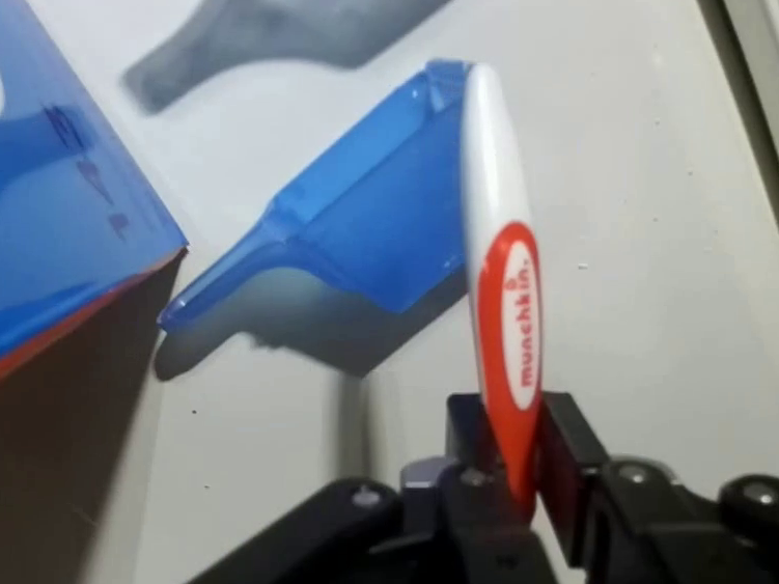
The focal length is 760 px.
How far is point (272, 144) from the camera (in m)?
0.27
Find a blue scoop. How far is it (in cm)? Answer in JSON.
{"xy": [357, 225], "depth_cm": 22.7}
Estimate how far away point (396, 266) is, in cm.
23.9
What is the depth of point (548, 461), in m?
0.15
